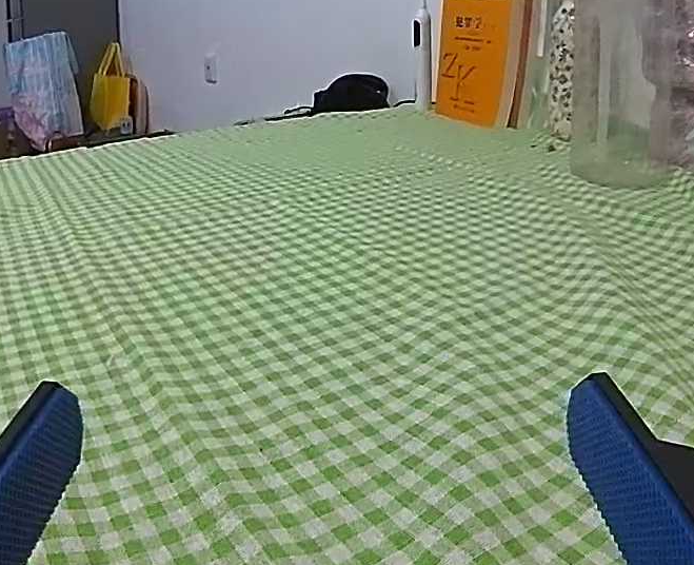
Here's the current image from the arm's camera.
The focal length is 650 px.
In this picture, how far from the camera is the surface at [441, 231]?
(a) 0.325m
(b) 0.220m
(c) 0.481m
c
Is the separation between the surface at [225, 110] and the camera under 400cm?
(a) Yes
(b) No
a
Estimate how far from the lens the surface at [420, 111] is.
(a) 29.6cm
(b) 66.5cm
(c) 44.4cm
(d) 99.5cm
d
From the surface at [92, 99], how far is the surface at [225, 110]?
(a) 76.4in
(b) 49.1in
b
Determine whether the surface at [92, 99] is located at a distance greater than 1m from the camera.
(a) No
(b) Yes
b
